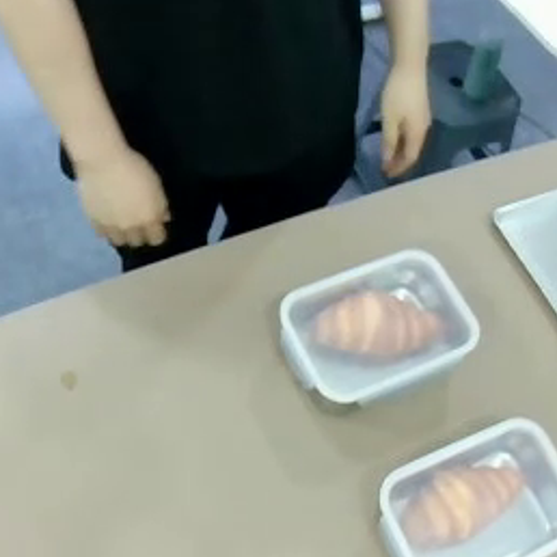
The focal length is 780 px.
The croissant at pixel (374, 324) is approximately 0.071 meters in width.
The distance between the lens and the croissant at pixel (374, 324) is 0.831 meters.
